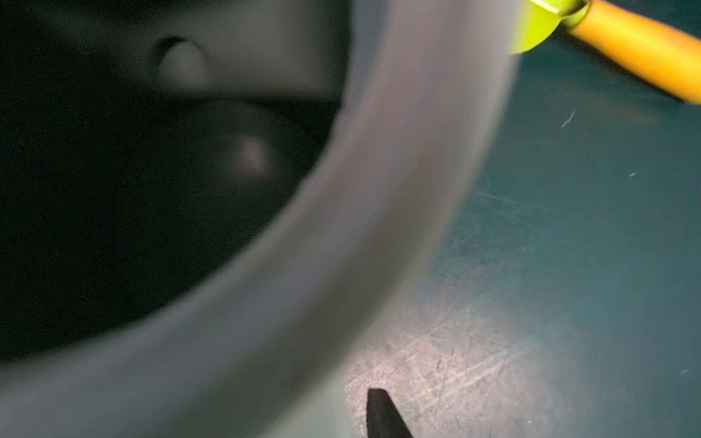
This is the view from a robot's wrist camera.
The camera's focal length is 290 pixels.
camera range to the spot at pixel 616,51: 18.3 cm.
the spot at pixel 275,436 depth from viewpoint: 7.5 cm.
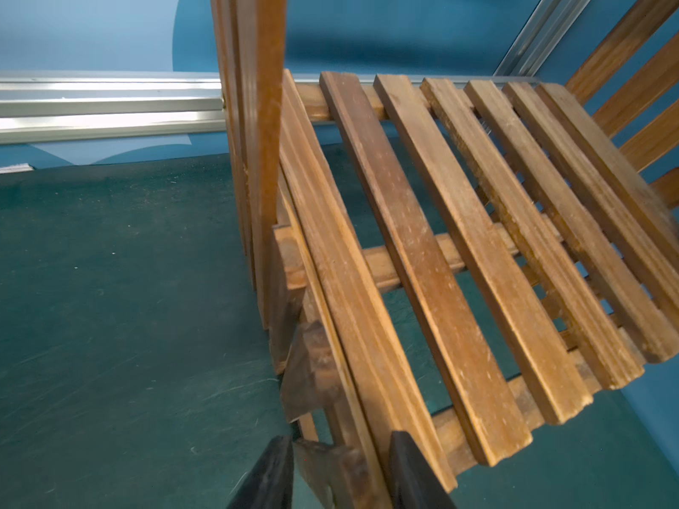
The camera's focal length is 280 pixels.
camera range to the spot at pixel 95,164: 28.5 cm.
the spot at pixel 285,245 depth from viewpoint: 10.9 cm.
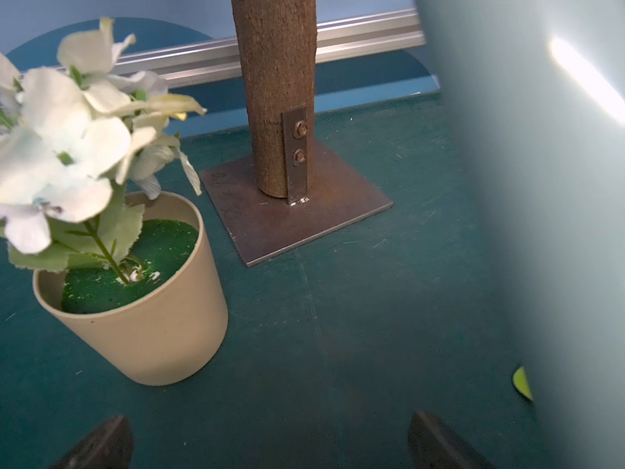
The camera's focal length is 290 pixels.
camera range to the spot at pixel 338,134: 34.1 cm.
the spot at pixel 430,197 depth from viewpoint: 27.5 cm.
